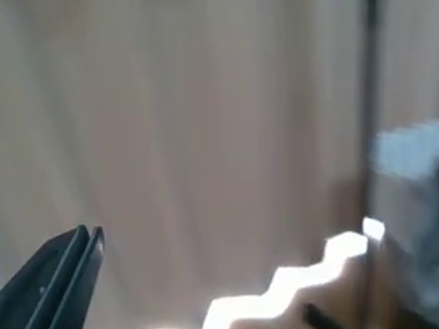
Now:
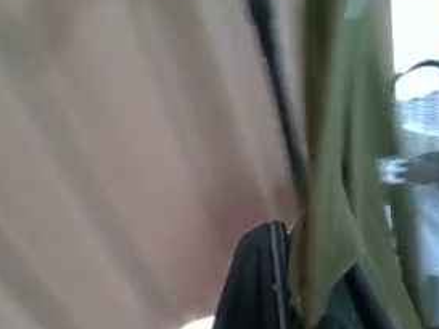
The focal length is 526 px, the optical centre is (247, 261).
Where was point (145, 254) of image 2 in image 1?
[203, 210]
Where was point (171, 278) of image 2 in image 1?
[219, 241]
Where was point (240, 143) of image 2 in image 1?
[313, 132]
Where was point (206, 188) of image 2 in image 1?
[273, 164]
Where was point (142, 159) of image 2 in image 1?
[224, 118]
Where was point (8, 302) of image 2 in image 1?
[75, 211]
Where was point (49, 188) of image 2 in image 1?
[139, 116]
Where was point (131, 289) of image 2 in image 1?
[182, 238]
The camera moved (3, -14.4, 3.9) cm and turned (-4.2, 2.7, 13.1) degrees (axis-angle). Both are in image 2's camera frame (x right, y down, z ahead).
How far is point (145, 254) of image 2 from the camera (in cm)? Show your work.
Same point in image 1: (203, 210)
Lens distortion: small
Without the rotation = (203, 210) rotated by (4.2, -2.7, -13.1) degrees = (163, 185)
Shift in y = 185 - 254 = -69 px
Pixels from centre = 185 - 261 = -76 px
Depth = (focal length * move down - pixels from centre * move ahead) / shift = (526 * (-14.4) - (-76) * 3.9) / (-69) = (-7574.4 - (-296.4)) / (-69) = -7278 / (-69) = 105.5 cm
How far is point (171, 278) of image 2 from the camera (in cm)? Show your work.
Same point in image 1: (219, 241)
Lens distortion: small
Without the rotation = (219, 241) rotated by (4.2, -2.7, -13.1) degrees = (186, 212)
Shift in y = 212 - 278 = -66 px
Pixels from centre = 212 - 261 = -49 px
Depth = (focal length * move down - pixels from centre * move ahead) / shift = (526 * (-14.4) - (-49) * 3.9) / (-66) = (-7574.4 - (-191.1)) / (-66) = -7383.3 / (-66) = 111.9 cm
